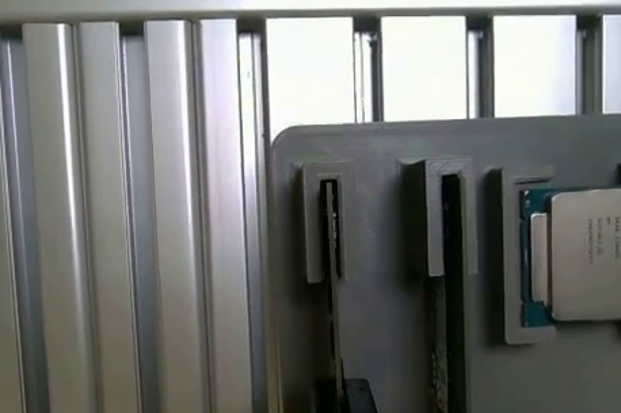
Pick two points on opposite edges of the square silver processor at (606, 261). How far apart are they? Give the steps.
Actual size: about 4.1 cm
Edges: (606, 190), (606, 318)
Size in the image = 318 - 190 = 128 px
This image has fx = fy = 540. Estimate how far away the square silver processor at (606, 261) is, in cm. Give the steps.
Depth = focal length * actual size / size in the image = 540 * 4.1 / 128 = 17.3 cm
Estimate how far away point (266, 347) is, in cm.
18.4
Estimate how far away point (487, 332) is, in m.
0.182
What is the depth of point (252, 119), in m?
0.180
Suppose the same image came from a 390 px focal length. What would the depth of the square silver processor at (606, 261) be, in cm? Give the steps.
Depth = focal length * actual size / size in the image = 390 * 4.1 / 128 = 12.5 cm
